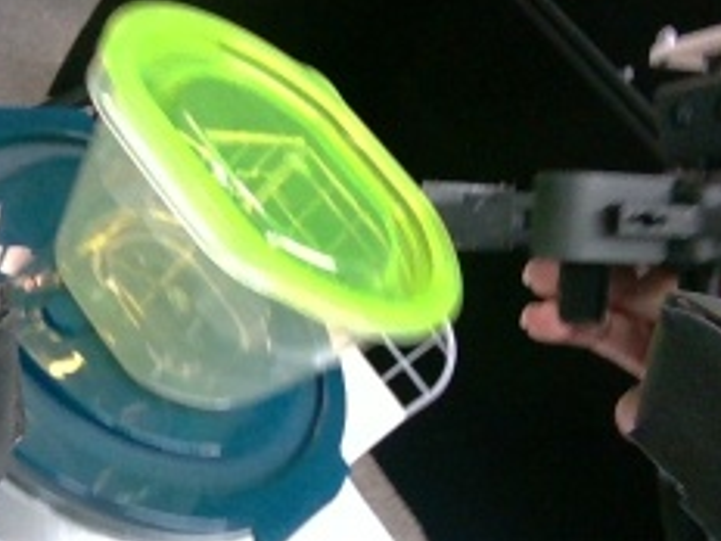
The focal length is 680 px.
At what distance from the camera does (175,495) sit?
151 mm

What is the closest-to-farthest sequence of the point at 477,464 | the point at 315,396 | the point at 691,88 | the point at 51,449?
the point at 51,449 < the point at 315,396 < the point at 691,88 < the point at 477,464

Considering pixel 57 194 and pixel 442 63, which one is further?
pixel 442 63

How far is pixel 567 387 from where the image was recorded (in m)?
1.23

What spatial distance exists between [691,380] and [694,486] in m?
0.01

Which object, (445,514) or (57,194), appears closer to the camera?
(57,194)

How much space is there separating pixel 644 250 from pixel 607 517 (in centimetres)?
114.1

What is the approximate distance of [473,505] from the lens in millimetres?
1363

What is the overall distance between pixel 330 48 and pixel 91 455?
4.189ft

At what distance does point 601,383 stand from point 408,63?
0.66 m

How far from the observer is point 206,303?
14.6 cm

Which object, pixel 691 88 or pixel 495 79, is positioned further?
pixel 495 79

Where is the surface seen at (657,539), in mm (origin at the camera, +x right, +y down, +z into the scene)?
(493, 453, 1192)

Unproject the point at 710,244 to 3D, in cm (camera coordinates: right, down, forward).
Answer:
(10.9, -0.8, 23.0)

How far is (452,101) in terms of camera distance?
1222 mm

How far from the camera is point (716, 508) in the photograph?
84 mm

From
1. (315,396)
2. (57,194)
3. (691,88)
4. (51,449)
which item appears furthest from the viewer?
(691,88)

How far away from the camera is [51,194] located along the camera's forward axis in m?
0.19

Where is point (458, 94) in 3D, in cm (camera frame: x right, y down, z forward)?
(16.5, -30.5, 121.9)

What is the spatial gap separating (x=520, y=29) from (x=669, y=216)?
40.32 inches

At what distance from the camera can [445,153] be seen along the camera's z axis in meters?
1.23

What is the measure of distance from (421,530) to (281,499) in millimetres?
1376

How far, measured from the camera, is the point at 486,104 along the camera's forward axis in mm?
1196
